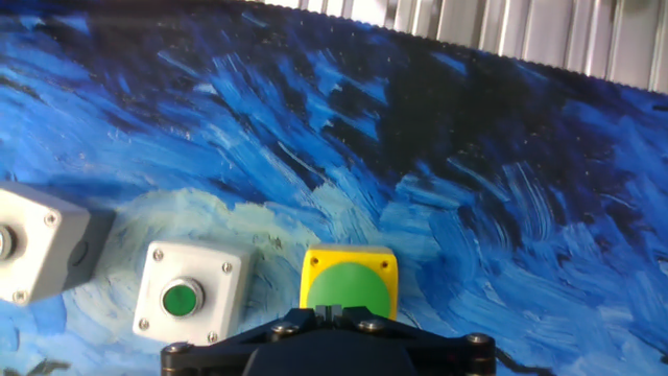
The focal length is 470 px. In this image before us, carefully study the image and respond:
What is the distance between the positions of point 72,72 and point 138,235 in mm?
159

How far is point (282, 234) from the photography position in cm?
42.2

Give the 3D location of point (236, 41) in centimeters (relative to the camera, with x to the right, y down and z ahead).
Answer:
(-9.1, -12.9, 42.8)

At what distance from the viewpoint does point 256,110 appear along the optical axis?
42.6cm

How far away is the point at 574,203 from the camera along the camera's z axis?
0.42 m

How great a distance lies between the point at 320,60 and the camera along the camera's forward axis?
16.82 inches

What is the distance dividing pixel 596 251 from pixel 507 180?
0.10 metres

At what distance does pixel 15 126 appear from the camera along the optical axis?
42.7 centimetres

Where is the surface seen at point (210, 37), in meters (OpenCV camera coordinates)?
(-0.115, -0.133, 0.428)

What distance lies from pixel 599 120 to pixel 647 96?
4.9cm

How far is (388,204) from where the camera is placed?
0.42 metres

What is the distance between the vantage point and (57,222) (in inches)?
13.46

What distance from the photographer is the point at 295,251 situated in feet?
1.38

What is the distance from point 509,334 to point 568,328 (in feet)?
0.17

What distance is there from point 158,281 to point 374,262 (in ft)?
0.53

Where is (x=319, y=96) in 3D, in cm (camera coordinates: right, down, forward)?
(-1.6, -7.9, 42.6)

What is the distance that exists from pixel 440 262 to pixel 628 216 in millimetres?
172

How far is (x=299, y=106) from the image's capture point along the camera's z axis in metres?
0.43
